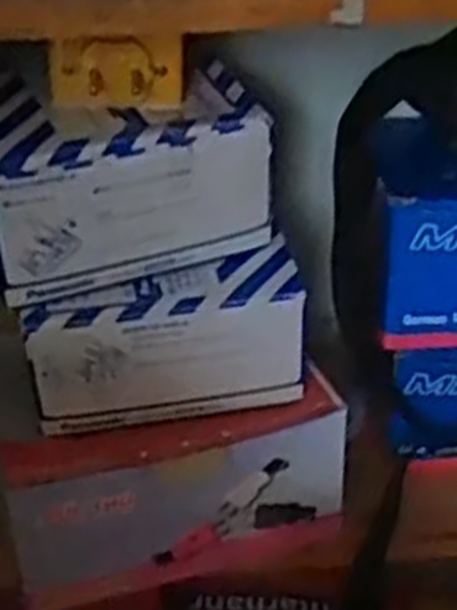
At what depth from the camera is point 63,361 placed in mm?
542

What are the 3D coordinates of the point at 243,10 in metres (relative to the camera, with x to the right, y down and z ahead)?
(0.006, -0.116, 0.456)

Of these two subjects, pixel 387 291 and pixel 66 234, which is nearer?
pixel 66 234

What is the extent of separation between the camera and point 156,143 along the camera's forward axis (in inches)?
20.26

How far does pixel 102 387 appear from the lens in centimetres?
55.5

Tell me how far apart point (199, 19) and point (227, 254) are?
14.2 cm

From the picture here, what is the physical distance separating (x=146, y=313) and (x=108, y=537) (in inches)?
4.57

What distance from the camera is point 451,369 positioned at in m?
0.617

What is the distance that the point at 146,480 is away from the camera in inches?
20.99

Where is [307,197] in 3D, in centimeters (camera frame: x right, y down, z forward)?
(5.0, -6.7, 70.3)

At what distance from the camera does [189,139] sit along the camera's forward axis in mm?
519

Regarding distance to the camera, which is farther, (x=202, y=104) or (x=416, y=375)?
(x=416, y=375)

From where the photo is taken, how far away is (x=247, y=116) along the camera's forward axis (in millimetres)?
530

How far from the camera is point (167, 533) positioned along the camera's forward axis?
560mm

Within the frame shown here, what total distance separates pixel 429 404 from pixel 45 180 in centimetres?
26.2

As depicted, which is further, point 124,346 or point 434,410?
point 434,410

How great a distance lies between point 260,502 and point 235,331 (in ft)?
0.318

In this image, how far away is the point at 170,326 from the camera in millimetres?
538

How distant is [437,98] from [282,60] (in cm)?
9.0

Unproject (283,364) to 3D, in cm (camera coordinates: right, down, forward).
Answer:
(2.9, 3.1, 56.9)

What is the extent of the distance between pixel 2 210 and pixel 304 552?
0.256 metres
